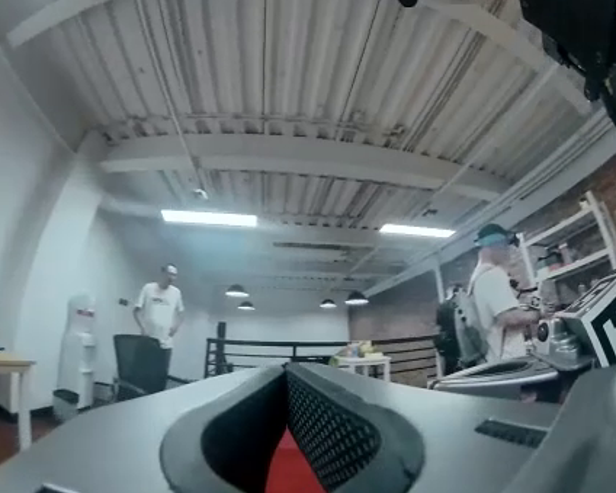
the spot at (440, 217) depth value (feet): 12.1
the spot at (163, 338) distance from viewpoint (feet): 6.7
camera-to-spot at (324, 247) distance (feet): 14.3
